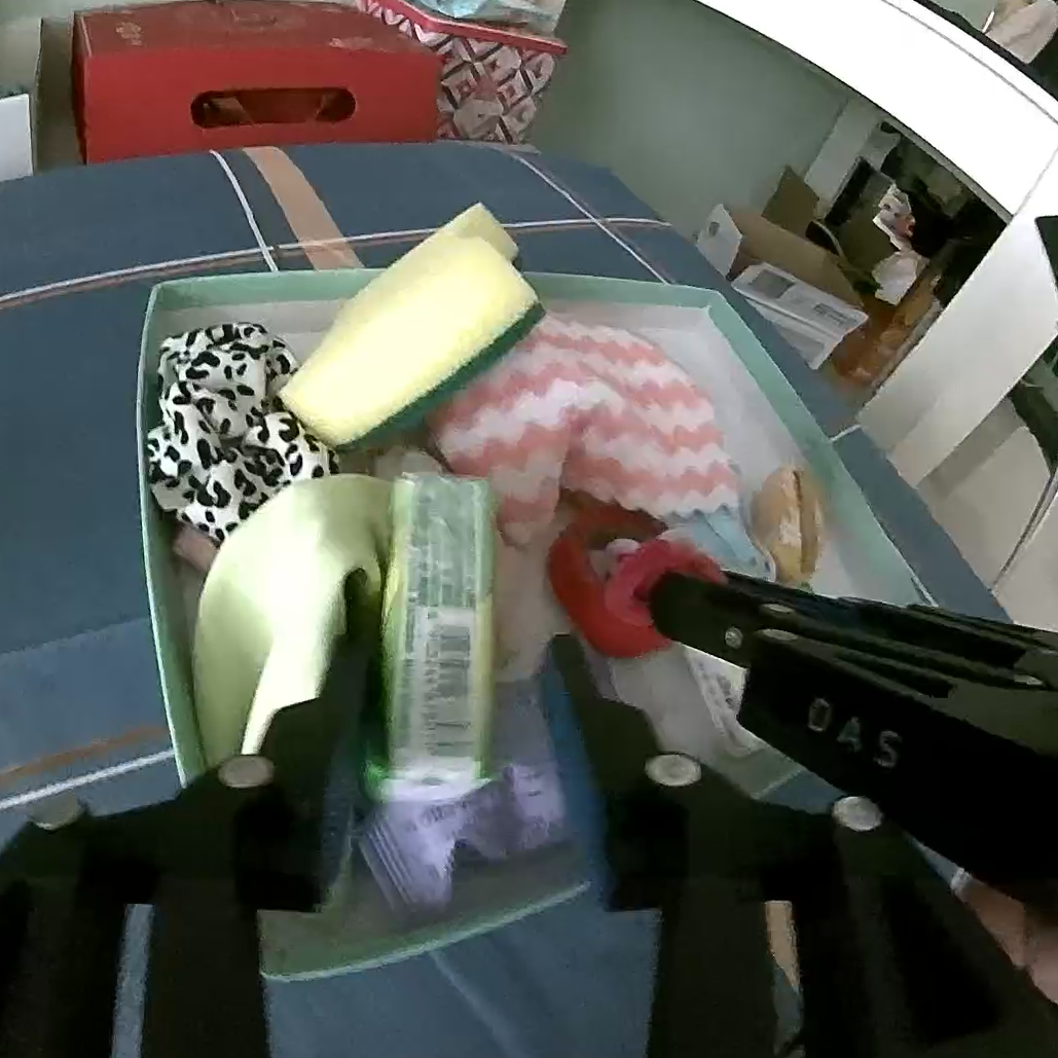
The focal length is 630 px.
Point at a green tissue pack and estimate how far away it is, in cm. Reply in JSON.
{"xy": [440, 609], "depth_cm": 11.9}
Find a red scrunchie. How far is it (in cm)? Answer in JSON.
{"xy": [620, 598], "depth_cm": 18.0}
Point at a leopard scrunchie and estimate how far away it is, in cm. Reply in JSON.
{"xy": [224, 434], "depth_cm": 18.0}
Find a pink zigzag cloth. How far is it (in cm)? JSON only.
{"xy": [599, 413], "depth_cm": 20.3}
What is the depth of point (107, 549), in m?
0.183
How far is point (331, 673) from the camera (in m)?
0.109
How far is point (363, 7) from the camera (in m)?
0.586
